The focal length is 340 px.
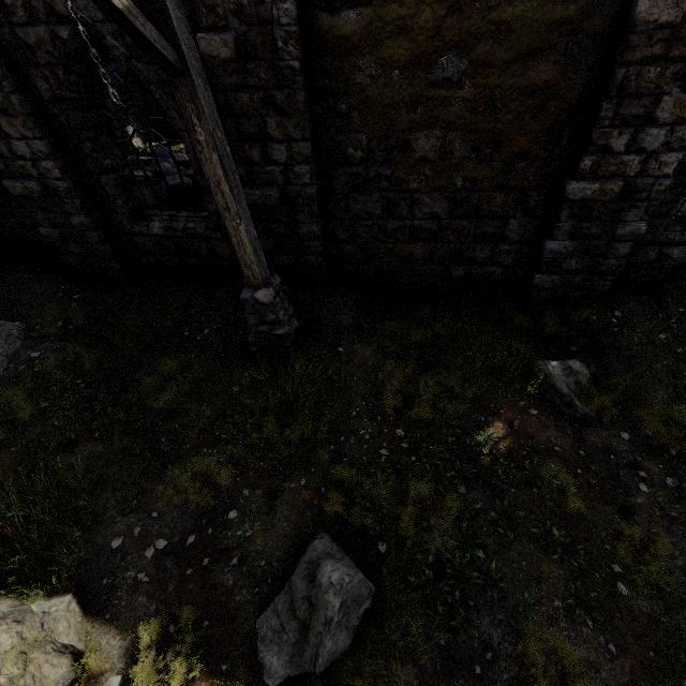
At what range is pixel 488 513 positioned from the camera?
4.33 m

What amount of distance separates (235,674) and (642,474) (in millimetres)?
5413

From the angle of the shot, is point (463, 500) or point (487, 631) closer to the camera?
point (487, 631)

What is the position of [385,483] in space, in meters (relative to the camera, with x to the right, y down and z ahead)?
(0.56, 1.87, 4.56)

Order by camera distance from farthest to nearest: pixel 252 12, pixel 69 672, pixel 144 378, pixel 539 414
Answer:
pixel 144 378
pixel 539 414
pixel 252 12
pixel 69 672

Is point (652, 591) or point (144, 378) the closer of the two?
point (652, 591)

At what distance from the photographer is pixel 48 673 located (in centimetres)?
287

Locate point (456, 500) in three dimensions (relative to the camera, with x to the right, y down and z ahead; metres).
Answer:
(1.46, 2.03, 4.43)

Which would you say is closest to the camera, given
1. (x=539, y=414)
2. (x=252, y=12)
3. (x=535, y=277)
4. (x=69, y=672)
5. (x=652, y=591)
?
(x=69, y=672)

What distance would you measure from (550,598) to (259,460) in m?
3.79

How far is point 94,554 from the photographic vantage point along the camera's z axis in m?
3.65

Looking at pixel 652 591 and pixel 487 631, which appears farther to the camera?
pixel 652 591

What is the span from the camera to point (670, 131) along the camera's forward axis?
4.56m

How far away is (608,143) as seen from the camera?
4.76 meters

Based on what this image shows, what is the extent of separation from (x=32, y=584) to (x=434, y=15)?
7912 millimetres

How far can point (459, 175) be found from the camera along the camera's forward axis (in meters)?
5.61

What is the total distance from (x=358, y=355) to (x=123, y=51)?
18.9ft

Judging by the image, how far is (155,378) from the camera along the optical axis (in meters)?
5.71

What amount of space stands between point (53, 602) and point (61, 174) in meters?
6.79

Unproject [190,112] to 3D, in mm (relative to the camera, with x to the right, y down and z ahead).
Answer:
(-1683, -2545, 3779)

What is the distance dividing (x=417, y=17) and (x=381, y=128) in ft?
4.25

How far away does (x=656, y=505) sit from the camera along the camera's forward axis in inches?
173

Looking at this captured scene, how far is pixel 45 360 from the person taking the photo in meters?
5.71
